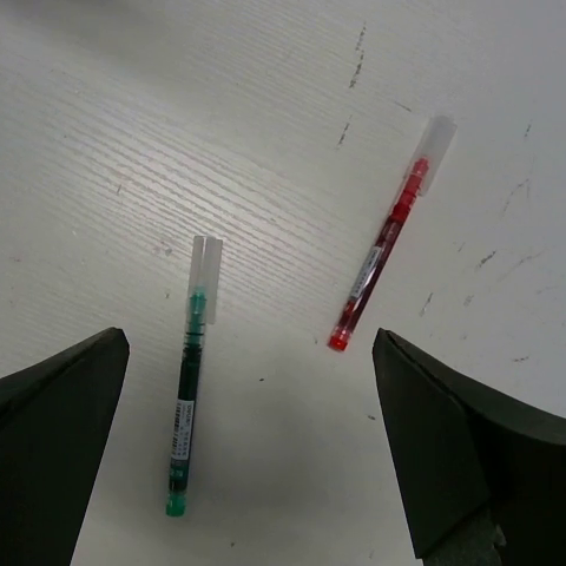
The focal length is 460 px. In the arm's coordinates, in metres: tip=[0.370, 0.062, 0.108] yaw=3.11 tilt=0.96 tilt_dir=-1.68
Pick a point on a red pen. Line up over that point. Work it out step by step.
Red pen: pixel (381, 254)
Spot straight below the gripper: (236, 334)
Offset right in the picture ≈ 0.077 m
Offset up in the picture ≈ 0.043 m
Picture right, in the arm's axes = (cos(yaw), sin(yaw)) = (cos(3.11), sin(3.11)) = (-1.000, 0.032)
Picture up, in the arm's axes = (-sin(yaw), cos(yaw)) = (-0.032, -1.000)
Move = offset right × picture right + offset up × picture up = 0.077 × (-1.000, 0.032) + 0.043 × (-0.032, -1.000) = (-0.078, -0.041) m
Goal = tip + move = (0.370, 0.062) + (-0.078, -0.041) = (0.292, 0.021) m
Length of the move = √((-0.078)² + (-0.041)²) = 0.088 m
Lined up before moving (within 0.02 m)? 0.088 ≥ 0.02, so no
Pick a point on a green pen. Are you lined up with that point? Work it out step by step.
Green pen: pixel (186, 389)
Spot straight below the gripper: (236, 334)
Offset right in the picture ≈ -0.025 m
Offset up in the picture ≈ -0.029 m
Picture right, in the arm's axes = (cos(yaw), sin(yaw)) = (cos(3.11), sin(3.11)) = (-1.000, 0.032)
Picture up, in the arm's axes = (-sin(yaw), cos(yaw)) = (-0.032, -1.000)
Move = offset right × picture right + offset up × picture up = -0.025 × (-1.000, 0.032) + (-0.029) × (-0.032, -1.000) = (0.026, 0.028) m
Goal = tip + move = (0.370, 0.062) + (0.026, 0.028) = (0.396, 0.090) m
Length of the move = √(0.026² + 0.028²) = 0.038 m
Lined up (within 0.02 m)? 0.038 ≥ 0.02, so no
